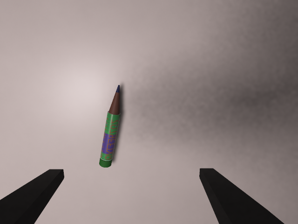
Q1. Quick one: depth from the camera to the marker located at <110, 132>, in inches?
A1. Around 8.1 inches.

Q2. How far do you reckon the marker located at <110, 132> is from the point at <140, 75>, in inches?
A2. Around 2.7 inches.

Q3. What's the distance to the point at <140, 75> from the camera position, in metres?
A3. Around 0.203 metres.

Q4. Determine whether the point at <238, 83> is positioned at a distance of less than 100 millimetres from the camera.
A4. Nope.

